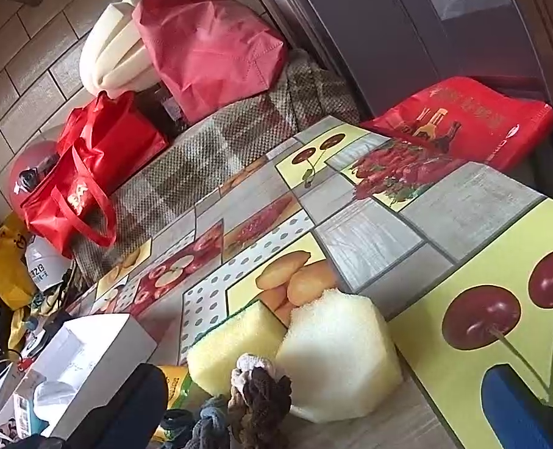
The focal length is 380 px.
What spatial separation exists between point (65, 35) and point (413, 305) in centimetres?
124.9

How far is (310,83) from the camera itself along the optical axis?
70.4 centimetres

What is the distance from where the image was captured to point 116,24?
0.708 m

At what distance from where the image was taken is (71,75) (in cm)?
99.2

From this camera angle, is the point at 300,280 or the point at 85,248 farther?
the point at 85,248

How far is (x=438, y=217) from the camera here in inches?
9.20

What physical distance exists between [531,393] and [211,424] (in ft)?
0.470

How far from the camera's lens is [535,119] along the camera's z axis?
432 millimetres

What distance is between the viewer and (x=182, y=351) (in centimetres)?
30.9

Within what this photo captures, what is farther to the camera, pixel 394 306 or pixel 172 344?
pixel 172 344

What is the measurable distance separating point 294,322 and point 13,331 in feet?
3.718

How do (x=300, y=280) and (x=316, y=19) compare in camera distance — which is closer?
(x=300, y=280)

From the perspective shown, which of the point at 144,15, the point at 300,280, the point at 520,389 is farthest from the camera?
the point at 144,15

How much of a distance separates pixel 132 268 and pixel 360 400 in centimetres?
57.7

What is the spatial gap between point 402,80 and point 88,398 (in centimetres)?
76.8

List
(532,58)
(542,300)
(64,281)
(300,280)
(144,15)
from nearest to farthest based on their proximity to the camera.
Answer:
1. (542,300)
2. (300,280)
3. (532,58)
4. (144,15)
5. (64,281)

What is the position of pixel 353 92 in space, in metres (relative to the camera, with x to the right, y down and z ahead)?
(0.158, -0.284, 0.757)

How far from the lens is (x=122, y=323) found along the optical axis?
12.78 inches

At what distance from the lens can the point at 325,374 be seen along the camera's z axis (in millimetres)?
160

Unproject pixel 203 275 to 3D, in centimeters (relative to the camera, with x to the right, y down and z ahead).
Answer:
(-8.1, 5.5, 40.5)

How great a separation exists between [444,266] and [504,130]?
1.322ft

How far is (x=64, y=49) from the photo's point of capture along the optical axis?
96.0cm

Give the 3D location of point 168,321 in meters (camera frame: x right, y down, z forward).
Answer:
(-0.114, 0.098, 0.372)
